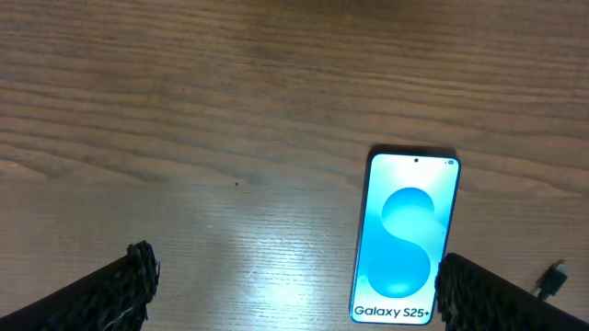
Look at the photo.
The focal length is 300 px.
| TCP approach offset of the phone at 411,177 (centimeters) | 14.2 |
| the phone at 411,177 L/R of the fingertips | right |
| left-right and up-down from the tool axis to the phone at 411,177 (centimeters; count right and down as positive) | [9.3, 4.3] |
